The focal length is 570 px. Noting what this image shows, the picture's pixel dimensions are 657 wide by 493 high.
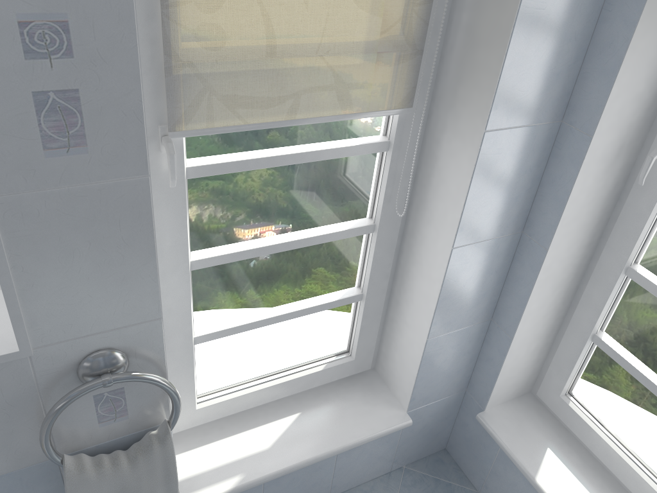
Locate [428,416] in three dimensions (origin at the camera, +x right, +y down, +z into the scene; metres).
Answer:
(0.35, 0.59, 1.97)

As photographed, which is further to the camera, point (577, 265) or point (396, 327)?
point (396, 327)

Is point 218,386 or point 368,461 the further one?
point 368,461

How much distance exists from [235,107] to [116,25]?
0.37 meters

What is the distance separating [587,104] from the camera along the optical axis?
1.35m

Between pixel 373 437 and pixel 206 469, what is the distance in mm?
519

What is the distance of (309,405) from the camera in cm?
187

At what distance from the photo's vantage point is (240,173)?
1316 millimetres

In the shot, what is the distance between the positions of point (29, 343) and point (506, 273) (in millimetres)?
1263

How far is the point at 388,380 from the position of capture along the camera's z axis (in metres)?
1.95

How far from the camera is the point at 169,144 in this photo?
114 centimetres

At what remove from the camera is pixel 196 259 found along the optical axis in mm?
1390

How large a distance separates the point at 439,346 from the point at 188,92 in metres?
1.08

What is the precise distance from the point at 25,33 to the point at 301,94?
0.58 metres

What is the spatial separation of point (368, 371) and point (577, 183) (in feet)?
3.17

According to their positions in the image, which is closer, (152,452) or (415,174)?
(152,452)

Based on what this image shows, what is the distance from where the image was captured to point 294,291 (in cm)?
162

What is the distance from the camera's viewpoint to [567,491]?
1702 mm

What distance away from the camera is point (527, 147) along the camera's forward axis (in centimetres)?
142

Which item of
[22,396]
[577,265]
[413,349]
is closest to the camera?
[22,396]

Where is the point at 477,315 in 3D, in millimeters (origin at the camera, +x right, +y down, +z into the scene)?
(457, 212, 1749)

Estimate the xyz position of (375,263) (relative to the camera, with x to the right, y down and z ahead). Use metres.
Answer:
(0.14, 0.05, 1.68)

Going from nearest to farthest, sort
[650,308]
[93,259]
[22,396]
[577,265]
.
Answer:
[93,259], [22,396], [650,308], [577,265]
